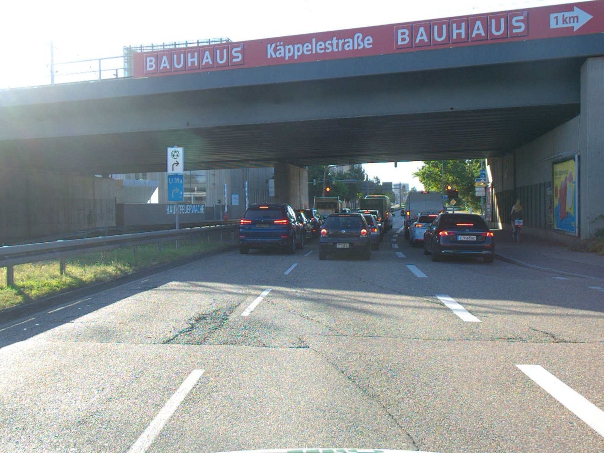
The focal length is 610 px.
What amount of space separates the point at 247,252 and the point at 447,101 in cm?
950

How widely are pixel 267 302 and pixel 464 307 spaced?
3.18 metres

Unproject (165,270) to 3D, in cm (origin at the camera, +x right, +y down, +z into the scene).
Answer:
(-341, 104, 1531)

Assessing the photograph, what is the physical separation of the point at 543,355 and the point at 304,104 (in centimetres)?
1991

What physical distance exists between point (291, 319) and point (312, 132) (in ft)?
70.9

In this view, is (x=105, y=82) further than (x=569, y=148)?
Yes

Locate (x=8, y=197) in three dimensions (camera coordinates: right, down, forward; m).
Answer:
(-20.77, -1.97, 43.12)

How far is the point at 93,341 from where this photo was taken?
22.8 feet

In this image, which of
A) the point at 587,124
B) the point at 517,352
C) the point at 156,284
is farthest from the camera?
the point at 587,124

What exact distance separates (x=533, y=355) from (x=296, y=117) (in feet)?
65.2

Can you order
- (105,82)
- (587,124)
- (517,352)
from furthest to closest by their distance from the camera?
(105,82) → (587,124) → (517,352)

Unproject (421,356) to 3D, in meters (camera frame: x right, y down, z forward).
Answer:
(1.31, 1.35, 6.66)

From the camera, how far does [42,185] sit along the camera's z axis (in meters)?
47.9

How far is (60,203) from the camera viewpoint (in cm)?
5029

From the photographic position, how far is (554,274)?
48.6 ft

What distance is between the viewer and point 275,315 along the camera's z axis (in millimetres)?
8843

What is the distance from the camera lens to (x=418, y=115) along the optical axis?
24519 millimetres

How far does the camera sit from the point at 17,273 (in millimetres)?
12359

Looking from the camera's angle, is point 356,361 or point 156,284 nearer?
point 356,361

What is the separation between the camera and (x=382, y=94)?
24254 millimetres

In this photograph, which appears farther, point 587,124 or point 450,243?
point 587,124

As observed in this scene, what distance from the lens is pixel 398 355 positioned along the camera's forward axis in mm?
6516

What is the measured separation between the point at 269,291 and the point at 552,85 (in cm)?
1583
